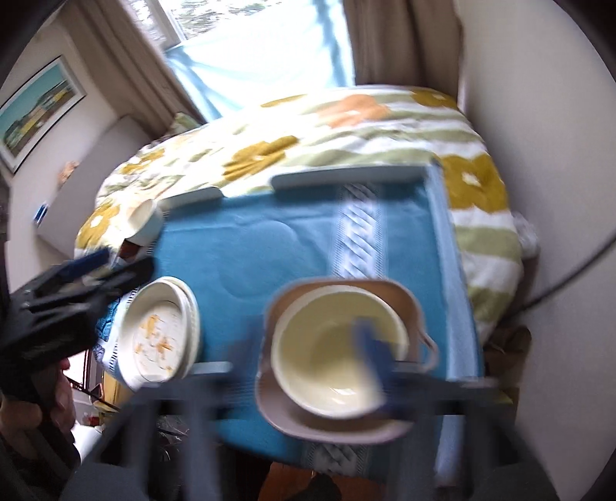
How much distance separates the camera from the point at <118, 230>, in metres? 0.801 m.
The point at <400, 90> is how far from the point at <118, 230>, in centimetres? 138.7 cm.
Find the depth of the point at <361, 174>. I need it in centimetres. 33.6 cm.
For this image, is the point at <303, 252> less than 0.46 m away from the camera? Yep.
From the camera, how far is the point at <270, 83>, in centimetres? 112.7 cm.
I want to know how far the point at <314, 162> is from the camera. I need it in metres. 0.660 m.
